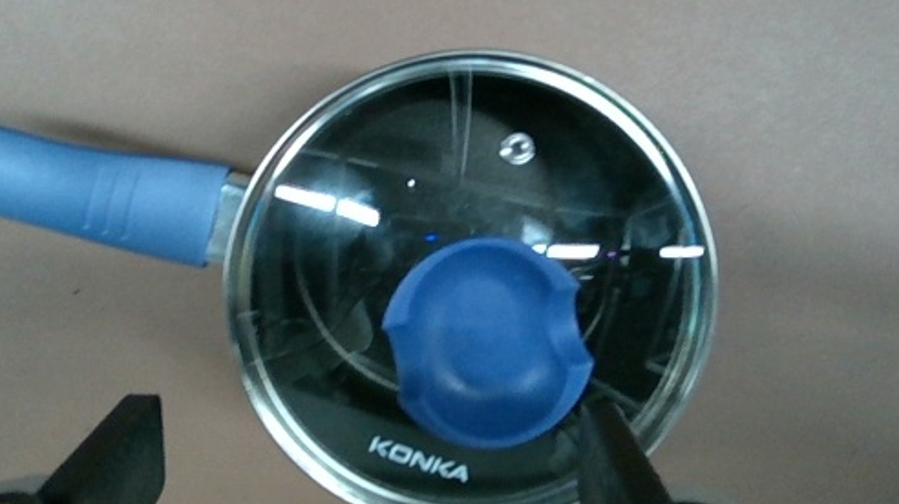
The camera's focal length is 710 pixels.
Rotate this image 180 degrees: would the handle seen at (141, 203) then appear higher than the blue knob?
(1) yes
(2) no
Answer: 2
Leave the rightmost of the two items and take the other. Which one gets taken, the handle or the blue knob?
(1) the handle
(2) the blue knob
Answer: 1
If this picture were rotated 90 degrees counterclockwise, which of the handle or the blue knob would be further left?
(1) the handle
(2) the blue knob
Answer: 1
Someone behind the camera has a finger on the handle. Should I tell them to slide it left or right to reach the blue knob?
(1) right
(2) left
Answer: 1
